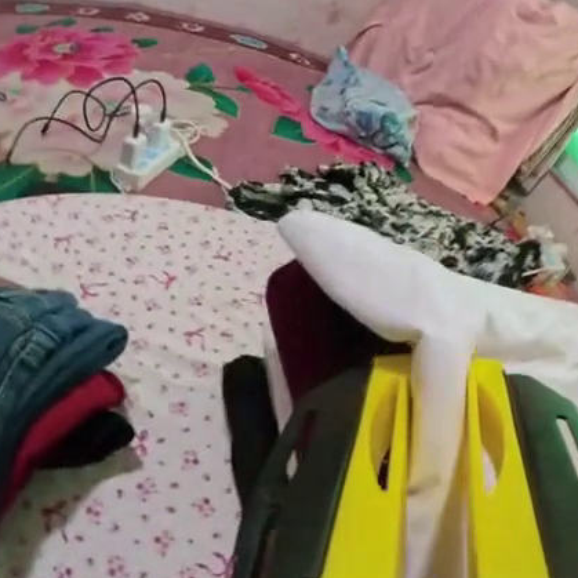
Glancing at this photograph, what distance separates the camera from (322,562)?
0.059m

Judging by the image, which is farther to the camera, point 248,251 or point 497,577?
point 248,251

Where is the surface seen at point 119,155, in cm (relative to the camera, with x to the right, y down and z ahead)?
(-30.1, -22.8, 65.1)

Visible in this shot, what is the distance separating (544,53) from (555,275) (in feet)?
2.582

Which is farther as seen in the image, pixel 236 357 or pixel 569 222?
pixel 569 222

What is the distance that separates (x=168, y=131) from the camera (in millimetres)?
702

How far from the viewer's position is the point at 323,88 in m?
1.353

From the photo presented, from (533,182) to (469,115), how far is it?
1.209 ft

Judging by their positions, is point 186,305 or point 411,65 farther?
point 411,65

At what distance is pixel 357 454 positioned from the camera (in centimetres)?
8.1

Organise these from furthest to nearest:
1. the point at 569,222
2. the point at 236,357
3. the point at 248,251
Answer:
the point at 569,222, the point at 248,251, the point at 236,357

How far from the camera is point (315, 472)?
0.079 metres

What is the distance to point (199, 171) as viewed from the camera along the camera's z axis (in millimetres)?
735

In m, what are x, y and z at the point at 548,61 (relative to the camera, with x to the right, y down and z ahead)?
(0.779, -0.832, 1.014)

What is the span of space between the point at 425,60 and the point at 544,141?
0.543 m

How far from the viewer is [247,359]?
1.215 feet

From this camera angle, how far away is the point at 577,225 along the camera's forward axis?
1140 mm

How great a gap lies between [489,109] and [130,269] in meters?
1.233

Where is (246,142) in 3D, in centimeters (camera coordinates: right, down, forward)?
(-11.5, -34.0, 91.9)

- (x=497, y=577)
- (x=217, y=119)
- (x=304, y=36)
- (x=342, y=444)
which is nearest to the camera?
(x=497, y=577)

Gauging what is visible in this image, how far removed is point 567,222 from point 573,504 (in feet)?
4.903

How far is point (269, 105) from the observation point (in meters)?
1.135

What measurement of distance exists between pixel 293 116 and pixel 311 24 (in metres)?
0.852
